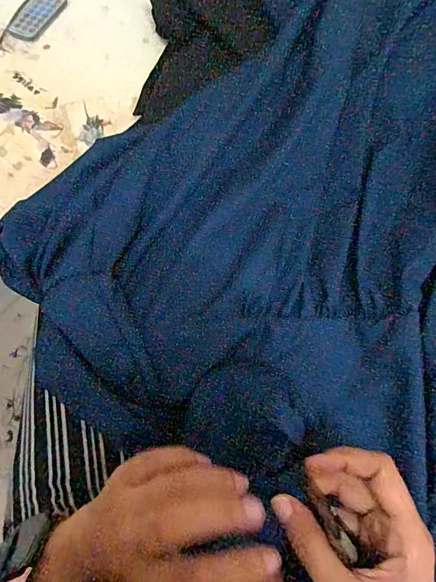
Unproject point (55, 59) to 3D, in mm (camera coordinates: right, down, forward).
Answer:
(-202, -289, 468)

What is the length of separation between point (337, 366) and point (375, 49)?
1.025 feet

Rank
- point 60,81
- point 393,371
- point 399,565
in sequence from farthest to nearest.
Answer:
1. point 60,81
2. point 393,371
3. point 399,565

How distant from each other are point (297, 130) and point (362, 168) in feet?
0.239

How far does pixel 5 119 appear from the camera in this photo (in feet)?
1.432

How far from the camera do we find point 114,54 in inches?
18.44

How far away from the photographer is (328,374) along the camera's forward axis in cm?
36.2

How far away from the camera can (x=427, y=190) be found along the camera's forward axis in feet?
1.206

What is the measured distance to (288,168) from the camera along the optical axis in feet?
1.263

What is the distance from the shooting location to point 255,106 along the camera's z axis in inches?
14.84

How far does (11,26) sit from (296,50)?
1.204 feet

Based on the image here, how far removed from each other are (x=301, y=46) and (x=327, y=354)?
0.305 metres

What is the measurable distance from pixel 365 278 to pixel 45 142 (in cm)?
37.0

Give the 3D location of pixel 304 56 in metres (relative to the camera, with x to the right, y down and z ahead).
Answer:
(0.087, -0.236, 0.383)

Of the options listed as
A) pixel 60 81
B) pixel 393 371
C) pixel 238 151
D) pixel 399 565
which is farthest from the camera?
pixel 60 81

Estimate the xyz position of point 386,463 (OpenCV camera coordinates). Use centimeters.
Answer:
(10.1, 10.2, 24.8)

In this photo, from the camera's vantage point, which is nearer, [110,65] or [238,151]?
[238,151]

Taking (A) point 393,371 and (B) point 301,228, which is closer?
(A) point 393,371

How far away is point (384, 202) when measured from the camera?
1.232 feet

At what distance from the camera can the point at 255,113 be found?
37.7cm

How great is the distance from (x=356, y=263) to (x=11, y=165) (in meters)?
0.376

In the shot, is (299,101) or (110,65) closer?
(299,101)

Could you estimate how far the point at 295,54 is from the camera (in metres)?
0.383
